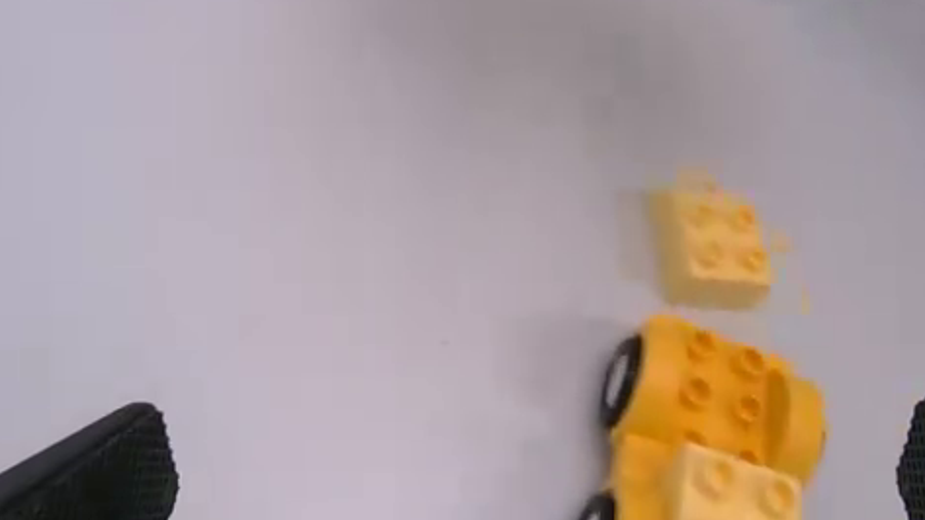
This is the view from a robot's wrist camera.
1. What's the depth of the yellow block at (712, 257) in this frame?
about 0.254 m
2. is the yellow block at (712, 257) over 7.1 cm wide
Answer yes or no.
no
